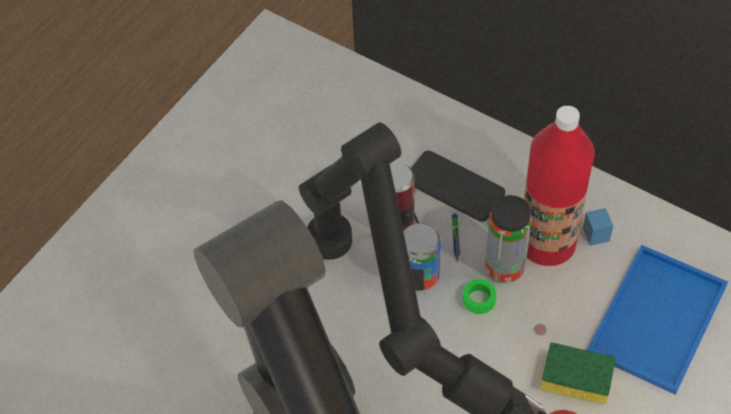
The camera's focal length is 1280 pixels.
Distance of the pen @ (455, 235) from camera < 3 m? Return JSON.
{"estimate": true}
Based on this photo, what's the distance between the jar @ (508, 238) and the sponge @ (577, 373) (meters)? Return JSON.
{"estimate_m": 0.21}
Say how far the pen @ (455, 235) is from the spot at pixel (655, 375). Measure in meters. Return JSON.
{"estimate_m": 0.36}
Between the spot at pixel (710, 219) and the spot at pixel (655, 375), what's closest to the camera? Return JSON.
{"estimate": "spot at pixel (655, 375)"}
